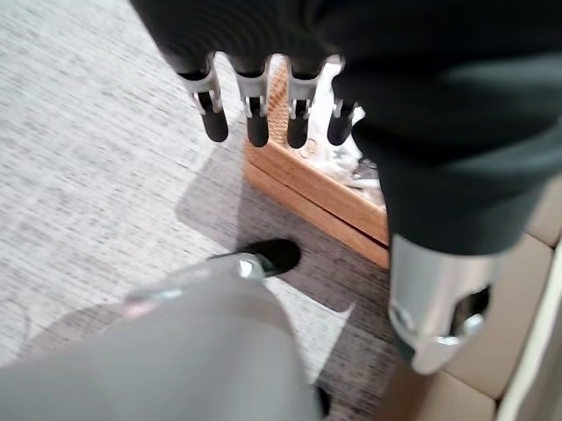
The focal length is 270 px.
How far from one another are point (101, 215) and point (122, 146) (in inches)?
5.75

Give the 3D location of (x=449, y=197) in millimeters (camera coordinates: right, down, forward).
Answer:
(41, -7, 69)

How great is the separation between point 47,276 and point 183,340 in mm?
567

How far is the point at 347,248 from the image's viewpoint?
58.6 centimetres

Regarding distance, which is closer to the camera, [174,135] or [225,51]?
[225,51]

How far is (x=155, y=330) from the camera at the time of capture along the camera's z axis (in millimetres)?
126

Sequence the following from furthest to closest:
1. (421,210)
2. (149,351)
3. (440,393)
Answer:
(440,393), (149,351), (421,210)

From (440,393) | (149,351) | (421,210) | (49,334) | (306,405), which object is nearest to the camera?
(421,210)

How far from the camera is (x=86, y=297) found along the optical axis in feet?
1.703

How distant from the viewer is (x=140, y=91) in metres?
0.581

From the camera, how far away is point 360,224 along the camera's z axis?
0.432 m

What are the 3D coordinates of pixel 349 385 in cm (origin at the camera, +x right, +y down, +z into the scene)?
(12.4, 32.3, 54.6)

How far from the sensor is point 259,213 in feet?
1.894

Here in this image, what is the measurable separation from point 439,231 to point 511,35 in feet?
0.150

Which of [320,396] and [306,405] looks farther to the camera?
[320,396]

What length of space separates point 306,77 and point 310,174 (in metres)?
0.271

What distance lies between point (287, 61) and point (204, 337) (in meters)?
0.130

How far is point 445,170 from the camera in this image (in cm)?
6.4

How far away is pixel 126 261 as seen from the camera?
536 mm

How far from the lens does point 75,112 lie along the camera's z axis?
56.2cm

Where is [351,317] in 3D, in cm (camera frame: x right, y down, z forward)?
(13.5, 19.5, 56.7)

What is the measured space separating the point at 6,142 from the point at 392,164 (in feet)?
2.521

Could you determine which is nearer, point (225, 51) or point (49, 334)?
point (225, 51)
